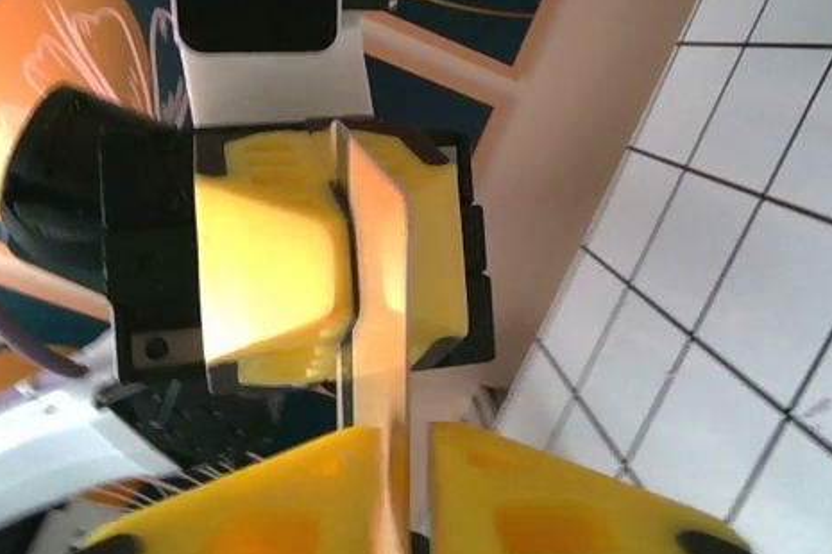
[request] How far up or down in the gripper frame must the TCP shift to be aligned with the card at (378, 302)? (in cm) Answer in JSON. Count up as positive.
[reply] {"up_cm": 1.6}
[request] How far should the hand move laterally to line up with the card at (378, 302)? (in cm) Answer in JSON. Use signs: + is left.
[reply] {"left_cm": 0.4}
